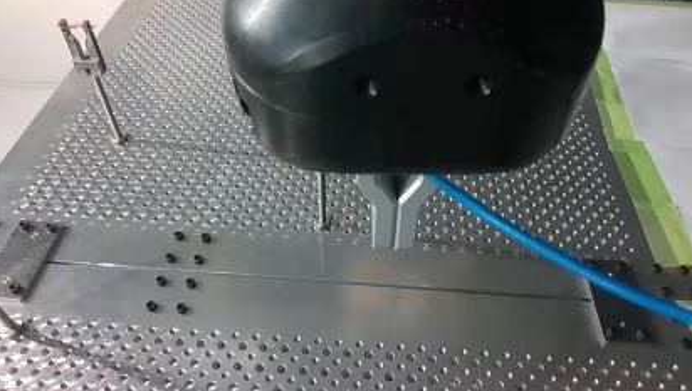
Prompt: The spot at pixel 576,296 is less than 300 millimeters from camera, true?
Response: no

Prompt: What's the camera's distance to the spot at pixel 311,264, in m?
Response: 0.554

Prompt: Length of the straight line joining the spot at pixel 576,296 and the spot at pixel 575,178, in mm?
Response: 181

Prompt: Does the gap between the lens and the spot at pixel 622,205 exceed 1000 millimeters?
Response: no

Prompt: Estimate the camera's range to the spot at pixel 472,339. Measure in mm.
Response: 498

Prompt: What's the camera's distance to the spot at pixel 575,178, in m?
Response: 0.653

